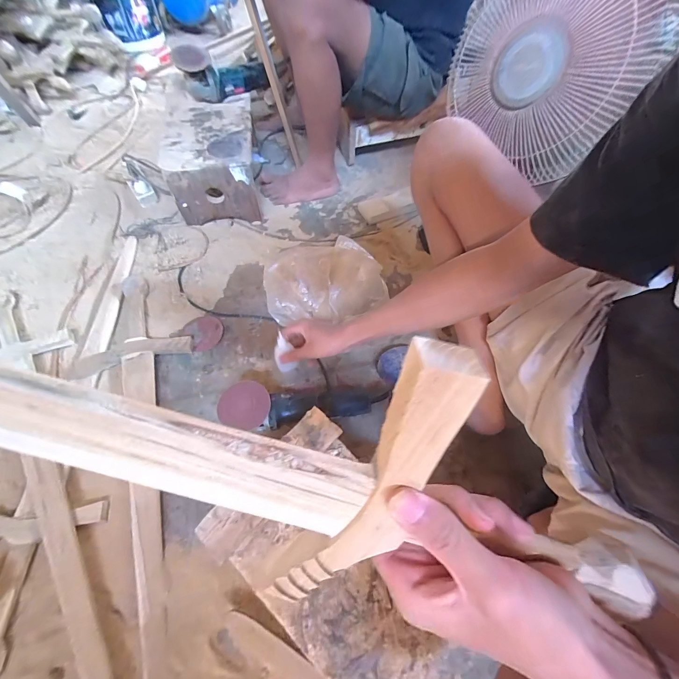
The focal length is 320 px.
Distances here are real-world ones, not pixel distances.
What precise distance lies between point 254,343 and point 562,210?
65.1 centimetres

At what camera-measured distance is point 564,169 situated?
2.007 ft

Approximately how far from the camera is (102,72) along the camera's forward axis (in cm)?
140.3

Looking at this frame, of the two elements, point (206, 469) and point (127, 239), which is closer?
point (206, 469)

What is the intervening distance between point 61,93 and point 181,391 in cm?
137.7

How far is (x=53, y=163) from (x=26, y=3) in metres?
0.698

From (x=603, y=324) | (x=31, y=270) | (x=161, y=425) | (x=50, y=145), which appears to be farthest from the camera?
(x=50, y=145)

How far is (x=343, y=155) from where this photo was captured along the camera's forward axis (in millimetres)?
1072

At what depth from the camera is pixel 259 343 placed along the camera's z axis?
0.780m

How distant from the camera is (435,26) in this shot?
79.1 centimetres

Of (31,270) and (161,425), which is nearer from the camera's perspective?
(161,425)

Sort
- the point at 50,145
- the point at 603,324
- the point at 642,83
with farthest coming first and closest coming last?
the point at 50,145 > the point at 642,83 > the point at 603,324

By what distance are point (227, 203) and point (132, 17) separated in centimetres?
137.2

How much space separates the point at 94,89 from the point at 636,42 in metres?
1.781

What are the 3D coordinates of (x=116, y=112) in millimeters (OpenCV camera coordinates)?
(-843, -857, 1202)

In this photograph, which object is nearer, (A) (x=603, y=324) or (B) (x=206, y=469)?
(B) (x=206, y=469)

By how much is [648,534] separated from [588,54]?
64.5 centimetres

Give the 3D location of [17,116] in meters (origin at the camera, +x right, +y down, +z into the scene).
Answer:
(-1.156, -0.799, 1.142)

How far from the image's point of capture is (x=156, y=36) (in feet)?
5.037

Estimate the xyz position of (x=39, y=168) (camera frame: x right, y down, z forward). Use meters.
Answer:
(-0.974, -0.554, 1.033)

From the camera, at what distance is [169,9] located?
1.736m

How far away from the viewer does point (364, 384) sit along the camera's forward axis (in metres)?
0.720

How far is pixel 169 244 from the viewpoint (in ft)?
2.906
